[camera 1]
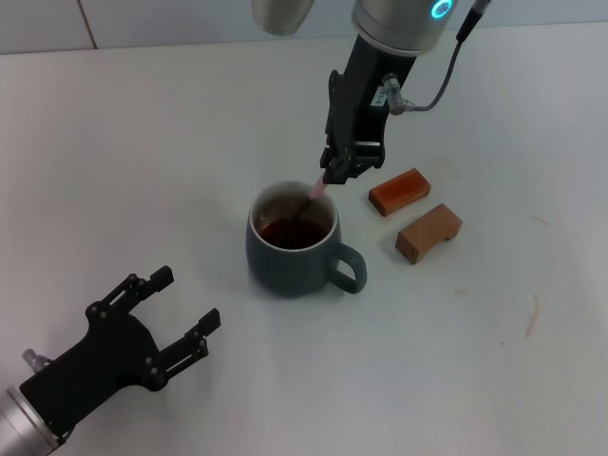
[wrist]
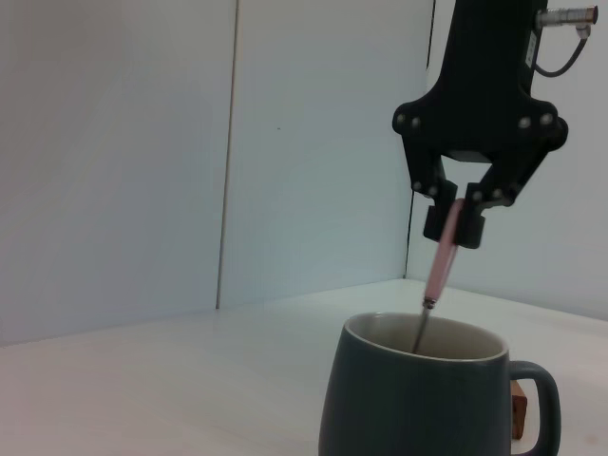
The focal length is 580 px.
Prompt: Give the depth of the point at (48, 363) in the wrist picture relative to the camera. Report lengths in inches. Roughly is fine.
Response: 18in

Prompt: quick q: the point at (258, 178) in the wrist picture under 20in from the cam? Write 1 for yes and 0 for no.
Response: 0

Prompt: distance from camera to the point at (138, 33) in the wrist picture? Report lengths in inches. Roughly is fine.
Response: 20in

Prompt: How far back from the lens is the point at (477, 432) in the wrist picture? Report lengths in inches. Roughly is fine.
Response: 10in

